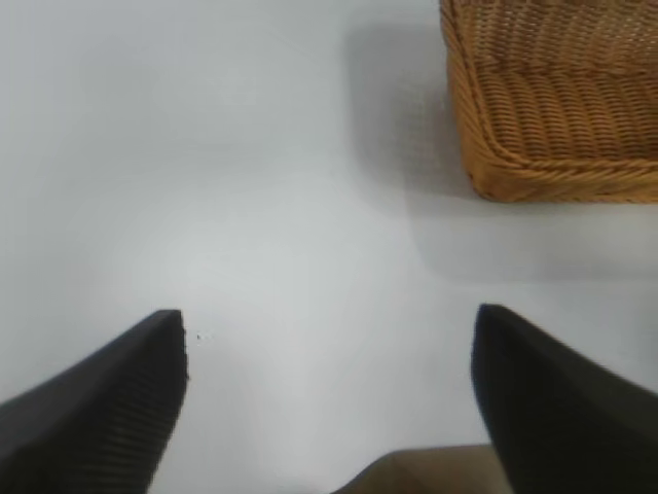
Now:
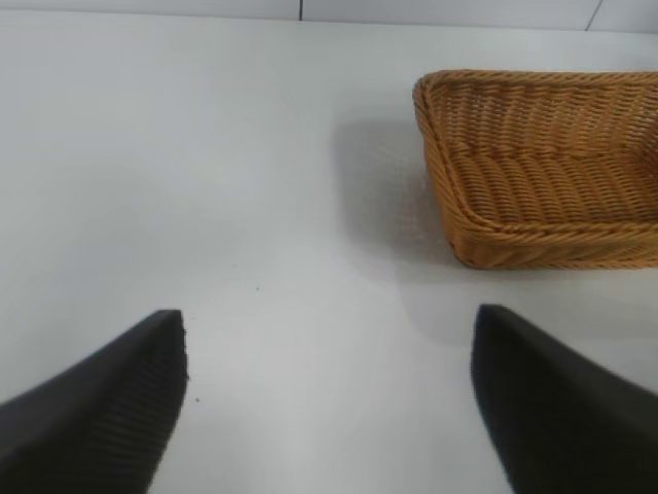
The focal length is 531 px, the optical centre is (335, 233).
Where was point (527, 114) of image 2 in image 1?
[566, 24]
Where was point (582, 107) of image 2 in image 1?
[630, 17]
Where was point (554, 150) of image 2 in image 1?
[591, 67]
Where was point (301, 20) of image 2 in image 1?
out of view
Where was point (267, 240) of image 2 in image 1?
[270, 164]
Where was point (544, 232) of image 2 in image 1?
[577, 169]
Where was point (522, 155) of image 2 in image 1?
[555, 72]
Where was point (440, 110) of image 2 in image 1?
[467, 17]
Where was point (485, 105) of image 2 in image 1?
[520, 12]
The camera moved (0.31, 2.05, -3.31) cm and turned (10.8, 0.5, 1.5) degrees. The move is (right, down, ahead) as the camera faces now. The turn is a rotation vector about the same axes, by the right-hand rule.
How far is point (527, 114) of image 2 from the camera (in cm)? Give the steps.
In image 1: (566, 24)
Lens distortion: small
With the camera's turn undone = (566, 24) rotated by (-10.8, -0.5, -1.5) degrees = (544, 128)
Disparity in x = 544 - 527 = 17 px
Pixels from centre = 544 - 335 = 209 px
Depth = (focal length * move right - pixels from centre * move ahead) / disparity = (531 * 0.31 - 209 * (-3.31)) / 17 = (164.61 - (-691.79)) / 17 = 856.4 / 17 = 50.4 cm
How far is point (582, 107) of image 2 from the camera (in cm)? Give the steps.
In image 1: (630, 17)
Lens distortion: small
With the camera's turn undone = (630, 17) rotated by (-10.8, -0.5, -1.5) degrees = (603, 120)
Disparity in x = 603 - 582 = 21 px
Pixels from centre = 603 - 335 = 268 px
Depth = (focal length * move right - pixels from centre * move ahead) / disparity = (531 * 0.31 - 268 * (-3.31)) / 21 = (164.61 - (-887.08)) / 21 = 1051.69 / 21 = 50.1 cm
